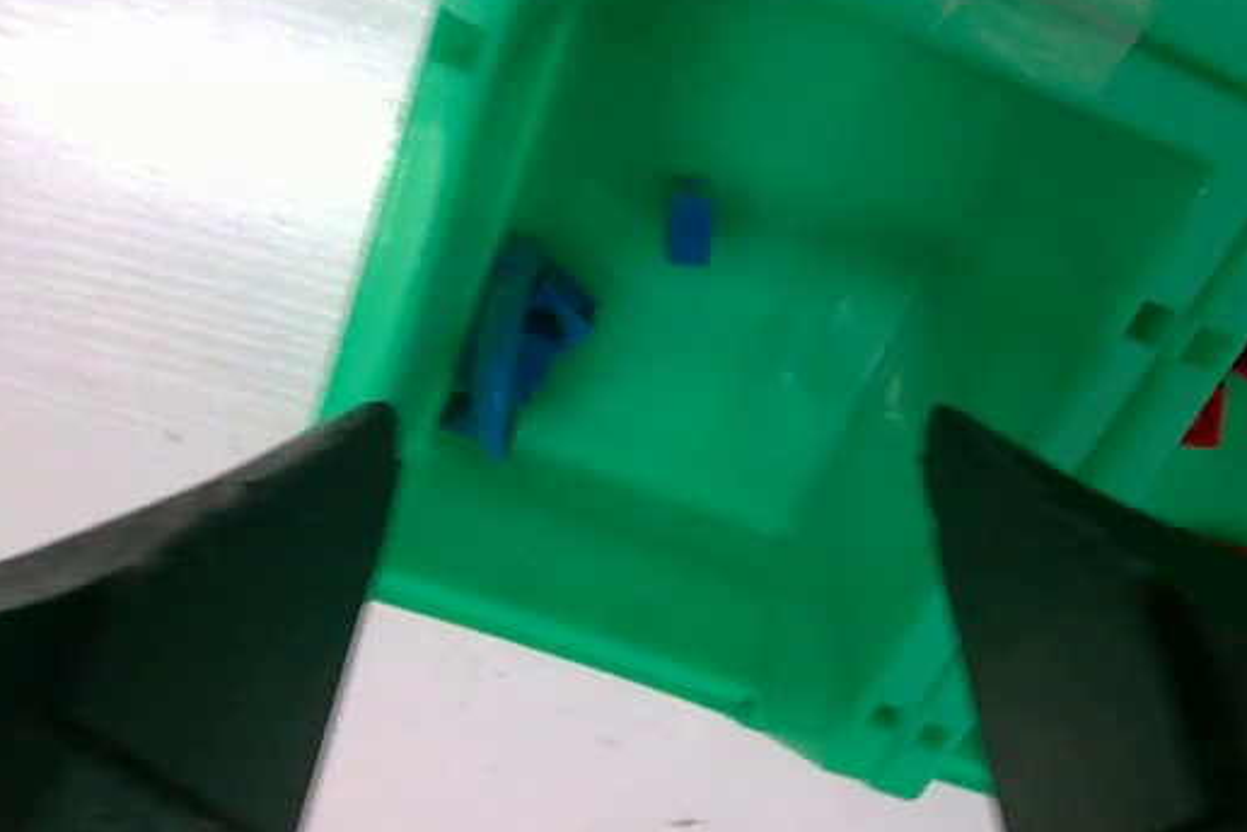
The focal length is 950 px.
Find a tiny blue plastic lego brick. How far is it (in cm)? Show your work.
Pixel: (689, 216)
Edge pixels: (689, 180), (689, 264)
Apparent size = 264 − 180 = 84 px
Real size ≈ 2.0 cm
Distance = focal length × real size ÷ apparent size = 950 × 2.0 ÷ 84 = 22.6 cm
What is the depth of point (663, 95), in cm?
20.8
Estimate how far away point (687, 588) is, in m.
0.239
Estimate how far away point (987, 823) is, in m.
0.303
